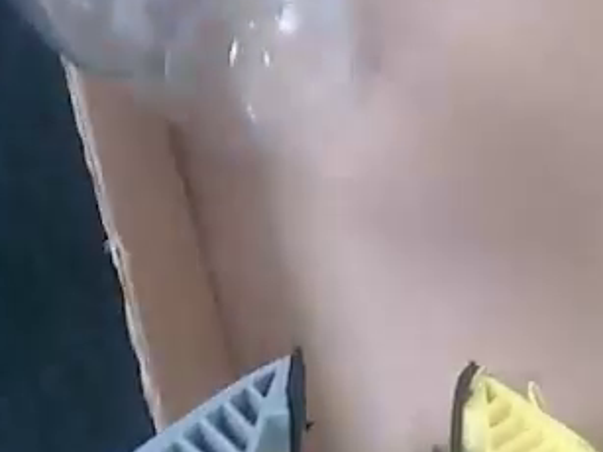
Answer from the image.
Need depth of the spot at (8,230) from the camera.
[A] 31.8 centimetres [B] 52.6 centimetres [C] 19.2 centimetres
[C]
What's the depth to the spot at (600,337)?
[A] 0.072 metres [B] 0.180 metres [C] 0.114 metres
[B]
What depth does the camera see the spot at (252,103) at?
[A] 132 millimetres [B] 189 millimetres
[B]
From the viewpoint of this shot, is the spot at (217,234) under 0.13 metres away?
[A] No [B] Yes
[A]
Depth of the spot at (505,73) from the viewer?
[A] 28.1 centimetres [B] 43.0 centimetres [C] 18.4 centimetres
[C]
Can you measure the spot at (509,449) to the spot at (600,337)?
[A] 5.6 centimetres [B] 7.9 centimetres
[B]
